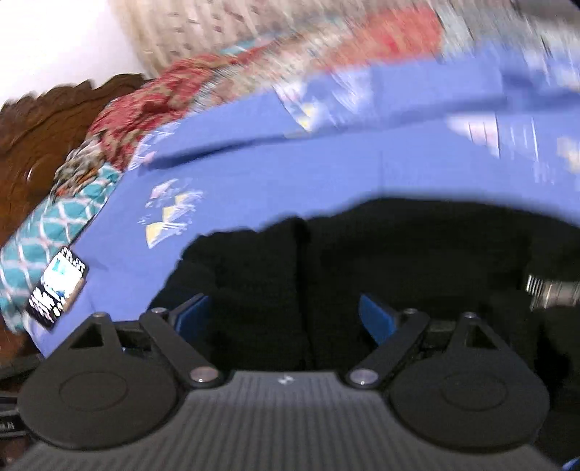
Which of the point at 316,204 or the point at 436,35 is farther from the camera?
the point at 436,35

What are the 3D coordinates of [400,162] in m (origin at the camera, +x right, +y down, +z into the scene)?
(0.138, -0.084, 0.295)

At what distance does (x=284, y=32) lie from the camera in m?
0.957

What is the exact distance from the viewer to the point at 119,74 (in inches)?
44.08

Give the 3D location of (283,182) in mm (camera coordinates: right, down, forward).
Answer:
(-2, -67, 362)

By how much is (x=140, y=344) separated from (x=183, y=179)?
0.505 metres

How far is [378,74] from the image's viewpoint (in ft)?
1.374

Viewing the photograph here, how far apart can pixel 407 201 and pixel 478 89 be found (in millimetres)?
344

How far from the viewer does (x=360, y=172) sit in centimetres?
31.3

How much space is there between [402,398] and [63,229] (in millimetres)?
865

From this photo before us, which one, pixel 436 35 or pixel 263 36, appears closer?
pixel 436 35

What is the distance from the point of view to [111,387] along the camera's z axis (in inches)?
1.70

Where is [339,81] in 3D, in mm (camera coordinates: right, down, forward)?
(104, -292, 460)

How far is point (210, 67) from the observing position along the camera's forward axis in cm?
98.1

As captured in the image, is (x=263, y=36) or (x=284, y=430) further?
(x=263, y=36)

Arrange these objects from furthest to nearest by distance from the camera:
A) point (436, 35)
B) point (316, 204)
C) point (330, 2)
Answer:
1. point (330, 2)
2. point (436, 35)
3. point (316, 204)

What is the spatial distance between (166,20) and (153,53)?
227 mm

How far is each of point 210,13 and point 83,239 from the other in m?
1.245

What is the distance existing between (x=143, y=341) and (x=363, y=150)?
0.345 metres

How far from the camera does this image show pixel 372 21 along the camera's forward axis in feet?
2.015

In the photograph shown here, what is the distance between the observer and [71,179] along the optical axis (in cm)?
67.0

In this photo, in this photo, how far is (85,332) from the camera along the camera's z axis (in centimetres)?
6.6

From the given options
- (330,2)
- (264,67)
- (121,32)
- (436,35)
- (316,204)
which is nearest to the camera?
(316,204)
